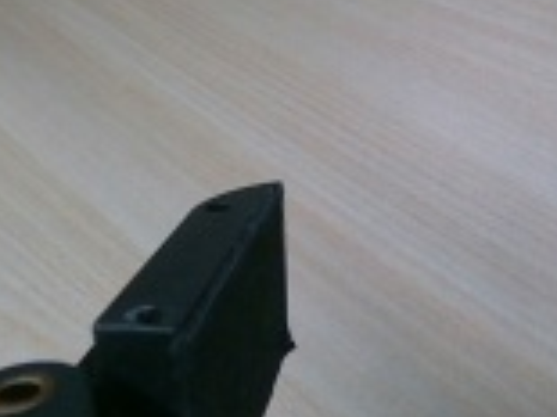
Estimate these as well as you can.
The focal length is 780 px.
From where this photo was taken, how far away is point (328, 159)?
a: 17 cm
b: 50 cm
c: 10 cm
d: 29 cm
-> a
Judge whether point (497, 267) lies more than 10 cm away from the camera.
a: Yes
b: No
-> a
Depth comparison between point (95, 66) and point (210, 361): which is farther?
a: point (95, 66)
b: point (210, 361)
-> a
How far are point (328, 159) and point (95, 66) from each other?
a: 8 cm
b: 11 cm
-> a
